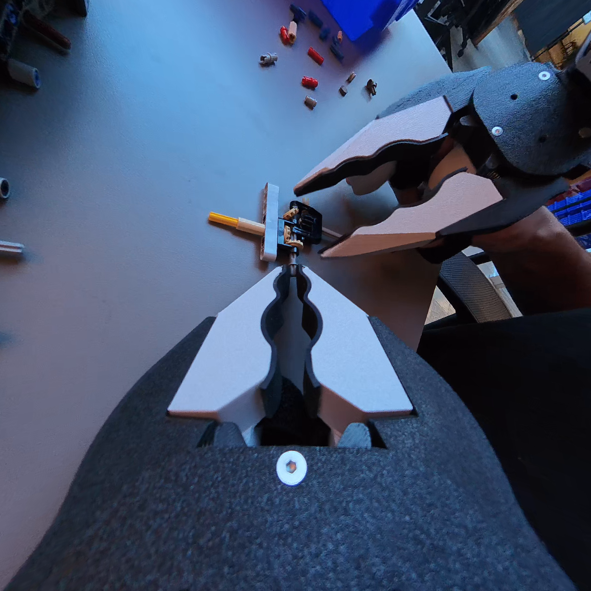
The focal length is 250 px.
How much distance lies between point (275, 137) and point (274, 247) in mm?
93

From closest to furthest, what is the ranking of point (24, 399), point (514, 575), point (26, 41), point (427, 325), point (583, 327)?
point (514, 575) < point (24, 399) < point (26, 41) < point (583, 327) < point (427, 325)

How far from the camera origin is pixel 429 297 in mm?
235

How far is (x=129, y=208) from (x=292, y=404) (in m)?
0.131

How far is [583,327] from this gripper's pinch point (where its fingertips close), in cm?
23.3

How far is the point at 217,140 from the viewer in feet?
0.507

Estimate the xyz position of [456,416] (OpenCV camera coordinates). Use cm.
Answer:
(4.1, 3.1, 6.3)

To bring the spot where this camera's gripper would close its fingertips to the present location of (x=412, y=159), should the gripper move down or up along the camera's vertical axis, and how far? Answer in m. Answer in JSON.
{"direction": "up", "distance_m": 0.076}

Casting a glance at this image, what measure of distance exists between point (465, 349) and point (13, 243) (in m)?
0.325

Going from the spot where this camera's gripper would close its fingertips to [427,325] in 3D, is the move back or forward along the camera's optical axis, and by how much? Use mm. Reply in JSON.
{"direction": "forward", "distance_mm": 284}

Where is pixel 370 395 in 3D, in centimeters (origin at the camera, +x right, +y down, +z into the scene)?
(2.1, 2.8, 6.8)

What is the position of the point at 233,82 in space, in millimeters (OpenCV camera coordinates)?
(-43, -148, 172)

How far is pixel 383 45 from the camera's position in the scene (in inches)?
12.14

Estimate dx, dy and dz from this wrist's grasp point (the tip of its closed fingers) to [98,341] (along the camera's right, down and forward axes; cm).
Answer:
(-8.2, 3.3, -5.0)

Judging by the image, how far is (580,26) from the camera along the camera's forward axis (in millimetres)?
3685

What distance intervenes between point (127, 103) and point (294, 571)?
193 millimetres

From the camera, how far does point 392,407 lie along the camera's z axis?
65 millimetres

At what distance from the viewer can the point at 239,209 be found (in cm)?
15.1

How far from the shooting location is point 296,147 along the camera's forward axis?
7.43 inches

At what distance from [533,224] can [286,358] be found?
0.212 m

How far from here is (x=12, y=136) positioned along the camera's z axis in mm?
104

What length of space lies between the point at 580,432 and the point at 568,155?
0.168 meters

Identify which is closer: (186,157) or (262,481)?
(262,481)

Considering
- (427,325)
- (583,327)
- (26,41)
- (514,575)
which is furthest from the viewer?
(427,325)

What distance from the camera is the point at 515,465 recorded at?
0.548 ft

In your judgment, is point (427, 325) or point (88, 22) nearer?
point (88, 22)

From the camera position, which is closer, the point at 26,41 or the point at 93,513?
the point at 93,513
